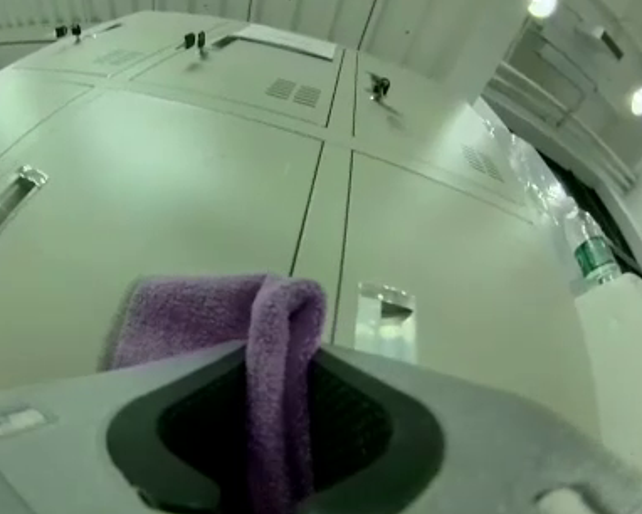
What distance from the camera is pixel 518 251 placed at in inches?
9.96

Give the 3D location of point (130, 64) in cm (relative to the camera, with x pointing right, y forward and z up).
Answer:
(-26.8, 23.4, 27.0)

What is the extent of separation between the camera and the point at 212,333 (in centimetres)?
11.7

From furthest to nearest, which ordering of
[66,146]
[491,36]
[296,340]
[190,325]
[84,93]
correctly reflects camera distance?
[491,36] → [84,93] → [66,146] → [190,325] → [296,340]

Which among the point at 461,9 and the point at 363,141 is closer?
the point at 363,141

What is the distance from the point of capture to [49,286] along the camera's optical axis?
10.1cm

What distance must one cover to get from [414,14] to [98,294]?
6.043 feet

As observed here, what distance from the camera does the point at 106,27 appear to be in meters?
0.297

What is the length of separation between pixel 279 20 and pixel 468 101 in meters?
1.262

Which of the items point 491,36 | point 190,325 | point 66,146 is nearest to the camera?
point 190,325

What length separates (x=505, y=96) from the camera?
104.53 inches

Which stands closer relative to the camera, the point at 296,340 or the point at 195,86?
the point at 296,340

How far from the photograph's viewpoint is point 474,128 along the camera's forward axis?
42.9 cm

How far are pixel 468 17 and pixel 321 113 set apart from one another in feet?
5.049

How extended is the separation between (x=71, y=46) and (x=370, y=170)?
22.95 inches

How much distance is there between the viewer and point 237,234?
161 millimetres

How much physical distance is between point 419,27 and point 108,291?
1849mm

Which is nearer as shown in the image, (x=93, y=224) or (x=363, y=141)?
(x=93, y=224)

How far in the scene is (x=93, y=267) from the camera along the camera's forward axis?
117mm

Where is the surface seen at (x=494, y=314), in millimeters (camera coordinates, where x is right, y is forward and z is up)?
(143, 195, -51)

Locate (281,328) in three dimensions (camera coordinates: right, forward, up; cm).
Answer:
(-1.3, 8.8, -2.5)

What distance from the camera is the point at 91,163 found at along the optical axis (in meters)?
0.147

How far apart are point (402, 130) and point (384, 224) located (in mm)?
190
